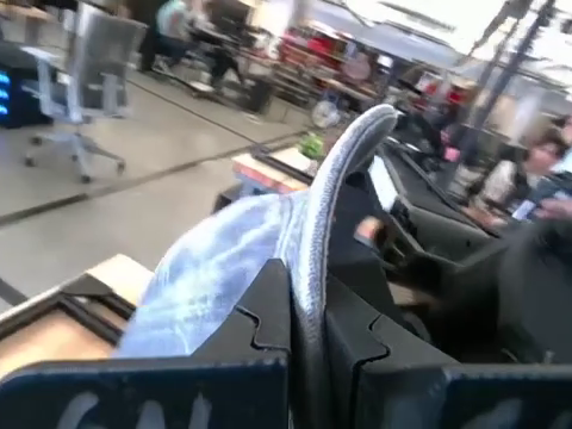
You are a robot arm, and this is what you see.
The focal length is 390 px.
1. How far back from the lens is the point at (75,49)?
218 centimeters
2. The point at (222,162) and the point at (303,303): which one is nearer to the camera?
The point at (303,303)
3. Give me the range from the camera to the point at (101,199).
247 centimeters
